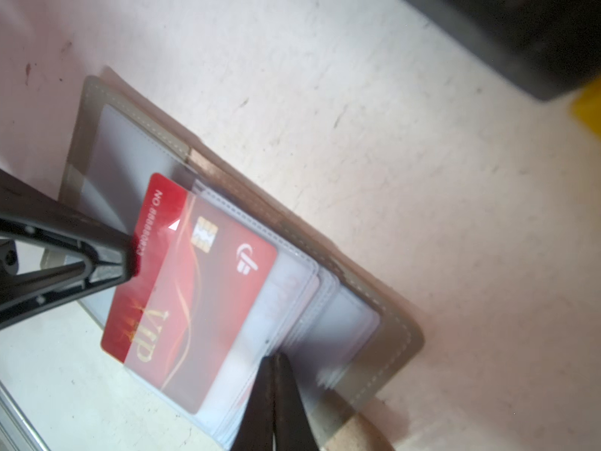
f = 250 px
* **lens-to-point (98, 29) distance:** 9.6 centimeters.
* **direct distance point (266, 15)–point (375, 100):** 4.2 centimeters.
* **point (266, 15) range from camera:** 7.8 centimeters.
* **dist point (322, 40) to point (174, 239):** 8.0 centimeters.
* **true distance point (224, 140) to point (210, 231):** 3.2 centimeters.
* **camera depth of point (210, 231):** 8.8 centimeters.
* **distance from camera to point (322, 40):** 7.5 centimeters.
